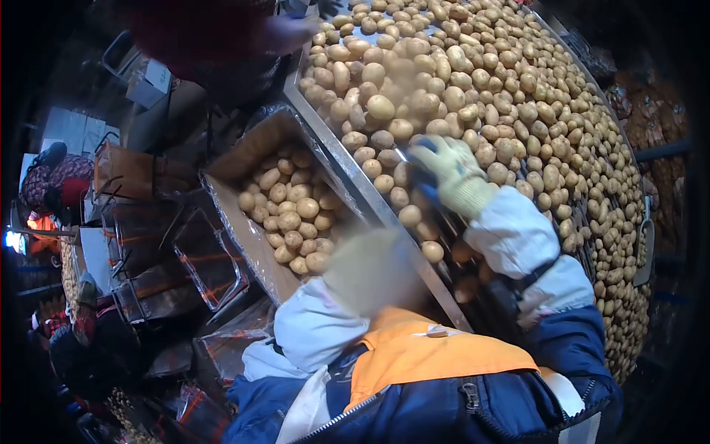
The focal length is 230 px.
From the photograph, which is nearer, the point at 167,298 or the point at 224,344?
the point at 224,344

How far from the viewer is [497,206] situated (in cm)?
26.2

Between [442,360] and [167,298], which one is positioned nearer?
[442,360]

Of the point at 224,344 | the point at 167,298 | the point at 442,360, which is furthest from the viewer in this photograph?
the point at 167,298

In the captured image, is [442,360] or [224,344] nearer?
[442,360]

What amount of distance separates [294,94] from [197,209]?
0.456 metres

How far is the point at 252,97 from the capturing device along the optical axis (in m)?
0.671

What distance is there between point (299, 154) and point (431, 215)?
0.353 metres

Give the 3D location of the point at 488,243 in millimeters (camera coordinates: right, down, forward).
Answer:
(190, 36, 284)

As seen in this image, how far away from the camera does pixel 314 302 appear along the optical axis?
294 mm

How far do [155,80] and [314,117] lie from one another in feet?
5.679

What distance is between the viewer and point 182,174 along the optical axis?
2.170 feet

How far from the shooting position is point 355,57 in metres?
0.419

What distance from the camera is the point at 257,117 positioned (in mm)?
422

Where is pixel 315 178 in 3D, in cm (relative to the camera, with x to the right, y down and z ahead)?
(-10.1, -10.0, 56.2)

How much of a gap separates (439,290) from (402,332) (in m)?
0.111

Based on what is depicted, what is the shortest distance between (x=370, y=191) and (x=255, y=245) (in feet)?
0.949

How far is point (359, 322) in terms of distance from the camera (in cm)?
29.0

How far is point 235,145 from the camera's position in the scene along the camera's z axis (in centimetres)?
43.1

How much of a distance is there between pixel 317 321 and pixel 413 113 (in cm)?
40.1

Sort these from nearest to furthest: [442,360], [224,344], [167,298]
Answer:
1. [442,360]
2. [224,344]
3. [167,298]

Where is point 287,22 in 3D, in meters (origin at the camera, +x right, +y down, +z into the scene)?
(-0.136, -0.393, 0.314)

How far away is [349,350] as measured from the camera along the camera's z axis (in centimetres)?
31.8
